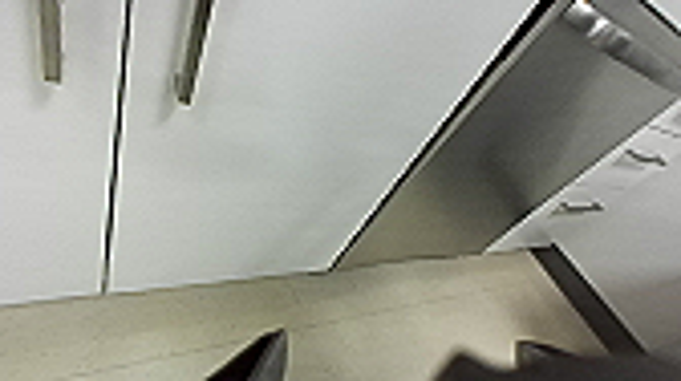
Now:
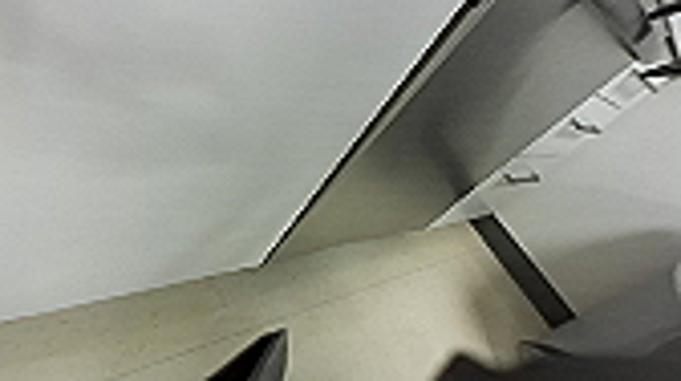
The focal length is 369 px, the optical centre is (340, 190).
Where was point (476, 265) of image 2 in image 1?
[536, 293]
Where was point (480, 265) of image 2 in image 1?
[541, 294]
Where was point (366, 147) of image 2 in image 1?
[422, 167]
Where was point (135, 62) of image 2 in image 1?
[265, 102]
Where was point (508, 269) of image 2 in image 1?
[571, 300]
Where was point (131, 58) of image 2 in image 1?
[263, 100]
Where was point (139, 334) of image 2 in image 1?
[231, 316]
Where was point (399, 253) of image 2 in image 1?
[455, 274]
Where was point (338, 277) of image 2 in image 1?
[396, 290]
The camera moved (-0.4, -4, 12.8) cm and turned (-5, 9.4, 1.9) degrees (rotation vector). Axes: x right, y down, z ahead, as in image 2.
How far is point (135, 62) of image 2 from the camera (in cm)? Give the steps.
Same point in image 1: (265, 102)
Lens distortion: small
Without the rotation = (265, 102) rotated by (5, -9.4, -1.9) degrees = (193, 65)
Disparity in x = 193 - 135 = 58 px
Pixels from centre = 193 - 340 = -147 px
Depth = (focal length · move right - pixels from centre · move ahead) / disparity = (369 · (-0.4) - (-147) · 12.8) / 58 = (-147.6 - (-1881.6)) / 58 = 1734 / 58 = 29.9 cm
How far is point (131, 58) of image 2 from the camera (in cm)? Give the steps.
Same point in image 1: (263, 100)
Lens distortion: small
Without the rotation = (263, 100) rotated by (5, -9.4, -1.9) degrees = (190, 63)
Disparity in x = 190 - 131 = 59 px
Pixels from centre = 190 - 340 = -150 px
Depth = (focal length · move right - pixels from centre · move ahead) / disparity = (369 · (-0.4) - (-150) · 12.8) / 59 = (-147.6 - (-1920)) / 59 = 1772.4 / 59 = 30.0 cm
